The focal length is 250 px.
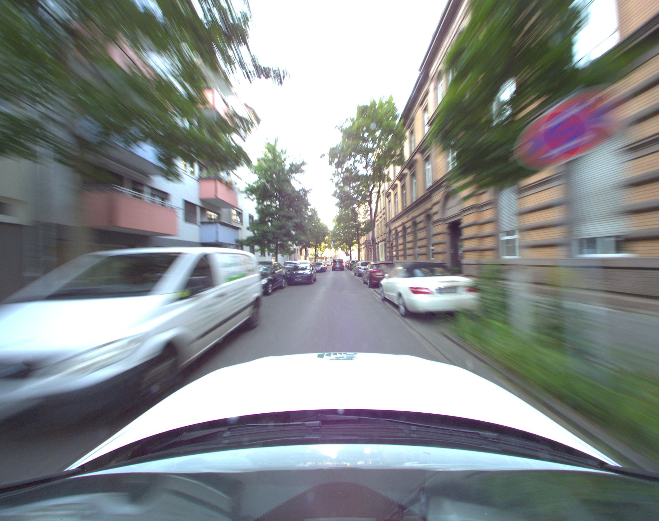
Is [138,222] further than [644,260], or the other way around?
[138,222]

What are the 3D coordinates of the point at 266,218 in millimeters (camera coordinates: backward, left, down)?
(-18850, 5177, -3092)

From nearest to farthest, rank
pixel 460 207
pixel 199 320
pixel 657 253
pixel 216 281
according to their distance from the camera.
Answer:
pixel 199 320, pixel 216 281, pixel 657 253, pixel 460 207

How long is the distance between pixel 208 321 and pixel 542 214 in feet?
31.8

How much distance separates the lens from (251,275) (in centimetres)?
583

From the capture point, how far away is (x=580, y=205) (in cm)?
692

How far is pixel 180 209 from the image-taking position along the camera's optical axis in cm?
1336

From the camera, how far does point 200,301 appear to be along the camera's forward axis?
353 centimetres

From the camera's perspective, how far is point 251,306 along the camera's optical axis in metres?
5.70

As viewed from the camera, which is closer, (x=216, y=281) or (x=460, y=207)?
(x=216, y=281)

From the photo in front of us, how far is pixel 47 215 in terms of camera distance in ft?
23.6

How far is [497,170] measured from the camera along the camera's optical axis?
3231mm

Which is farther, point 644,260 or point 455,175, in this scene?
point 644,260

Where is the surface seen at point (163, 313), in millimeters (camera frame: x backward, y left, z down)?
(-2849, 1971, 617)

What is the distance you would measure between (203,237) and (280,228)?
4.84m

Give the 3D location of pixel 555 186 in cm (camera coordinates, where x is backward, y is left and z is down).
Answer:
(-729, -653, -212)

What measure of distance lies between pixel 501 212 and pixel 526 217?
6.22 feet

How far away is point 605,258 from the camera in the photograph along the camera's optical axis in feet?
19.5

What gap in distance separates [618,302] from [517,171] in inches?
215

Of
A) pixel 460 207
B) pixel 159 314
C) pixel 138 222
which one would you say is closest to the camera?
pixel 159 314

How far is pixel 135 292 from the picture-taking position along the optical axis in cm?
279

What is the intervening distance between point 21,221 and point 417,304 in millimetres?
10639

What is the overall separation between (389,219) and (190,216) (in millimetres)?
22742
